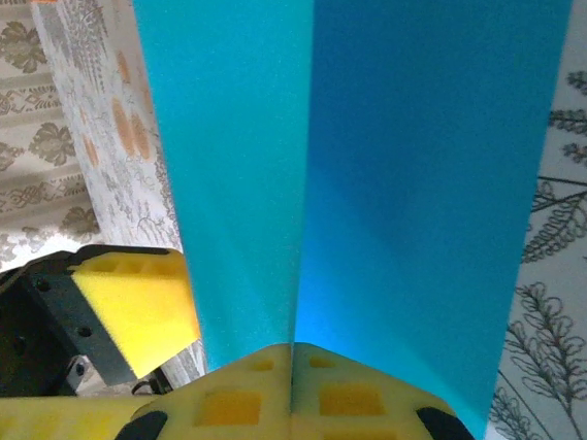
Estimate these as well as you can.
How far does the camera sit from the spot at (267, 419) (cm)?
It's roughly 6.1 cm from the lens.
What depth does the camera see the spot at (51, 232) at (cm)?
Close to 64.6 cm.
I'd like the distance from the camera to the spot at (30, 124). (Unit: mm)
The depth is 584 mm.
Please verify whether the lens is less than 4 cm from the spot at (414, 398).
nope
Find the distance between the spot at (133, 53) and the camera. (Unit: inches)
About 7.8 in from the camera.
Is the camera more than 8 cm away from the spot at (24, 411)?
yep
